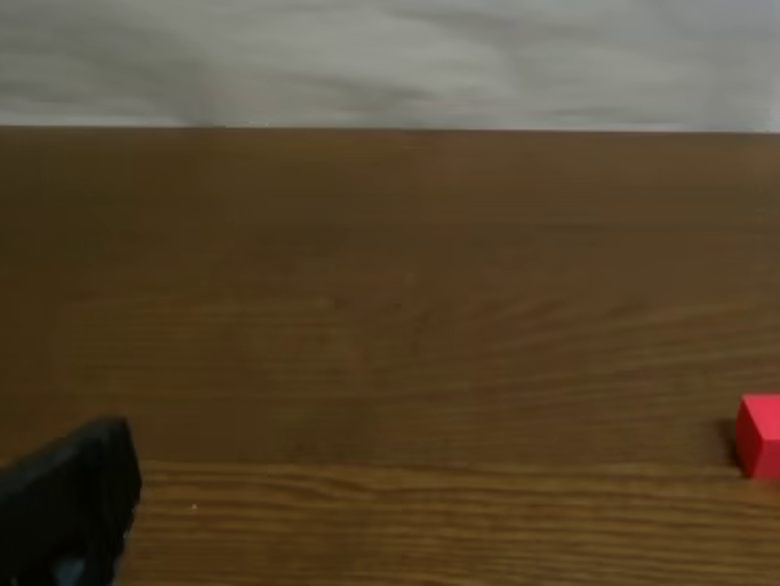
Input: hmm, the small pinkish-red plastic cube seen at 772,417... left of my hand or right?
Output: right
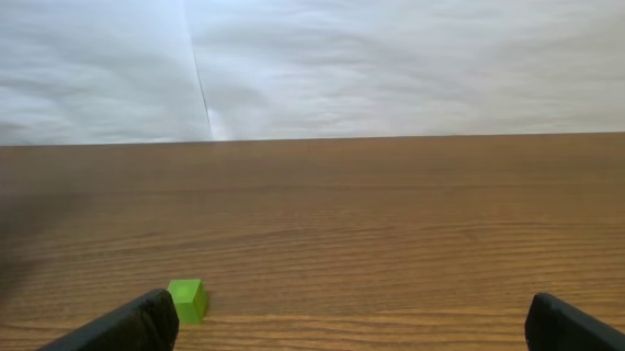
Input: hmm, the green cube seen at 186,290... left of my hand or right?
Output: left
